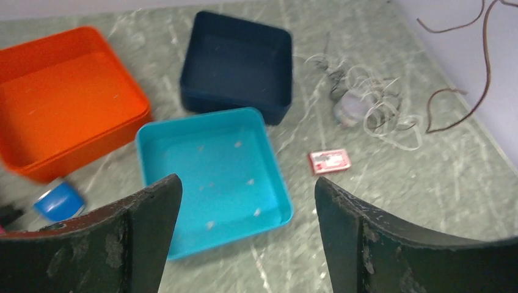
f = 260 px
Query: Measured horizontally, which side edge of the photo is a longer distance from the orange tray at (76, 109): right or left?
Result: right
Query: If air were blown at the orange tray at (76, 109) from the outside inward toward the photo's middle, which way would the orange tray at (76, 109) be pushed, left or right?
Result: right
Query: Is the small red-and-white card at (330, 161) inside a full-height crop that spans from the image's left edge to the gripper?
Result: no
